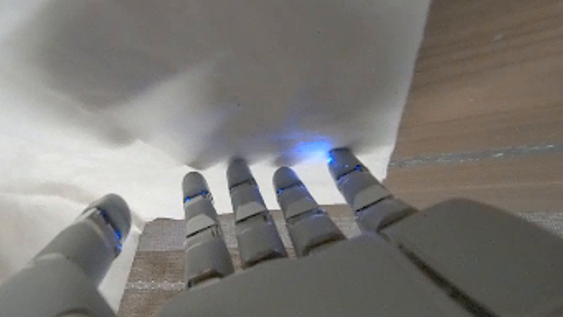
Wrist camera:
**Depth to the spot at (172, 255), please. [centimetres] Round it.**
The spot at (172, 255) sits about 60 centimetres away.

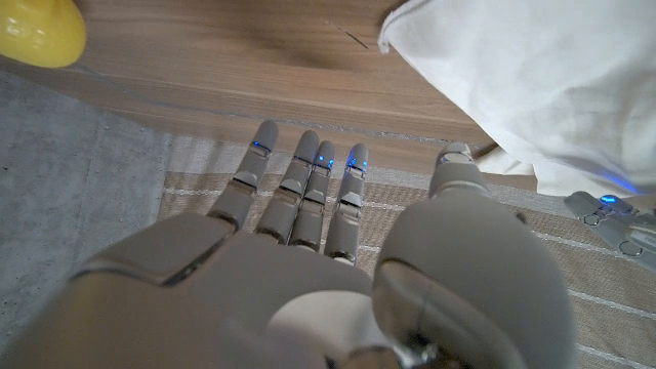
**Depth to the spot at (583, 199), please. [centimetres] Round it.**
The spot at (583, 199) sits about 25 centimetres away.

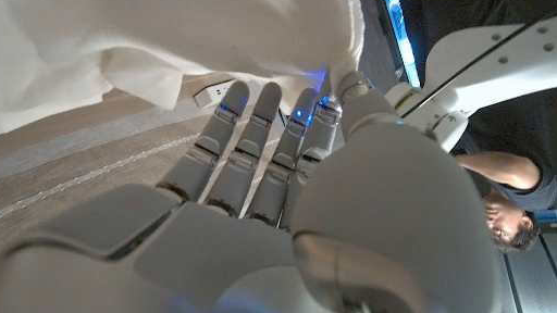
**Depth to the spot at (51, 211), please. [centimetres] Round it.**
The spot at (51, 211) sits about 50 centimetres away.

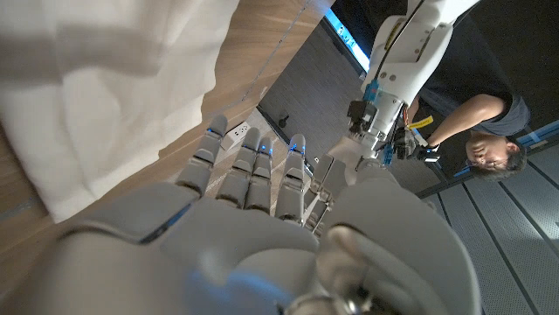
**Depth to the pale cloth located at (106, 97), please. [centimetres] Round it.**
The pale cloth located at (106, 97) sits about 19 centimetres away.

